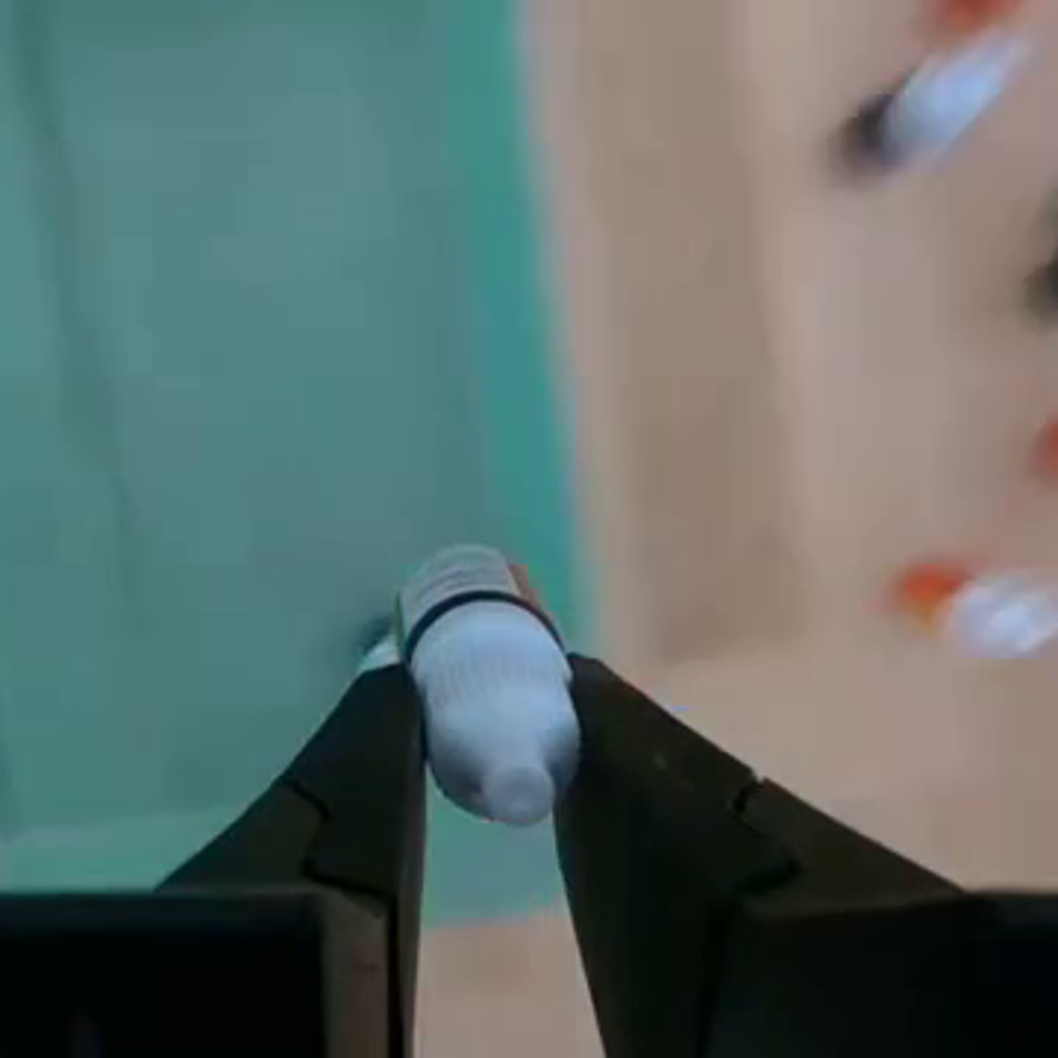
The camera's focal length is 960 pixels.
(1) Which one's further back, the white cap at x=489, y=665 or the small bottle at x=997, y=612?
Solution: I'd go with the small bottle.
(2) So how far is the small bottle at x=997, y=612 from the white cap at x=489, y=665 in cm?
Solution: About 22.7cm apart.
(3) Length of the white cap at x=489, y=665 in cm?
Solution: I make the white cap at x=489, y=665 about 2.3cm.
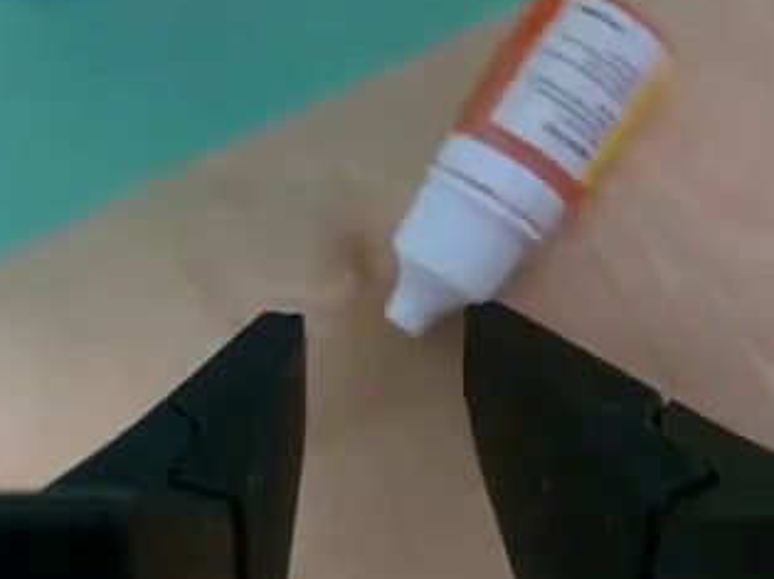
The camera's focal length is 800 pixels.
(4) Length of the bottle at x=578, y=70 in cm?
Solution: I make the bottle at x=578, y=70 about 5.1cm.
